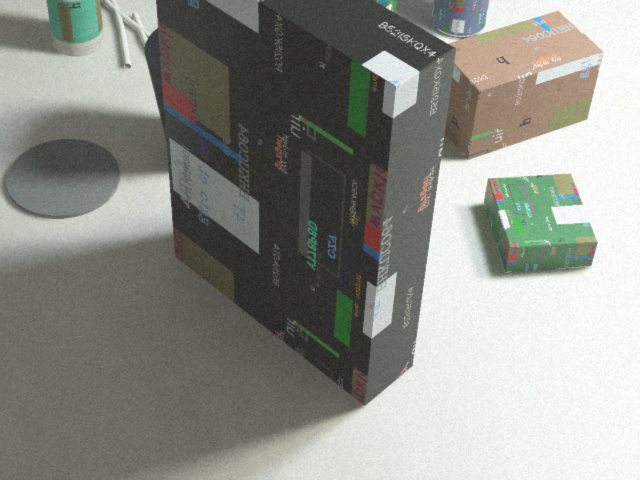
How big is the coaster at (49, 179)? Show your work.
Actual size ~ 9.4 cm
Opposite edges: (6, 179), (119, 179)
Size in pixels = 119 - 6 = 113 px
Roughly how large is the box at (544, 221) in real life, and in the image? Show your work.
Actual size ~ 7.8 cm
Opposite edges: (491, 225), (588, 219)
Size in pixels = sqrt((588 - 491)**2 + (225 - 219)**2) = 97 px
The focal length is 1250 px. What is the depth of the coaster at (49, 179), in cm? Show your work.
Distance = focal length * actual size / size in pixels = 1250 * 9.4 / 113 = 104.0 cm
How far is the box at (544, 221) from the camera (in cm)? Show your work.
Distance = focal length * actual size / size in pixels = 1250 * 7.8 / 97 = 100.5 cm
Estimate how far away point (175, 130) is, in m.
0.889
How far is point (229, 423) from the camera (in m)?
0.884
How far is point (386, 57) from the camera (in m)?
0.706
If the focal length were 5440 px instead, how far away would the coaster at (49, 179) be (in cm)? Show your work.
Distance = focal length * actual size / size in pixels = 5440 * 9.4 / 113 = 452.5 cm
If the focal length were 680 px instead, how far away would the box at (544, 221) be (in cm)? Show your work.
Distance = focal length * actual size / size in pixels = 680 * 7.8 / 97 = 54.7 cm
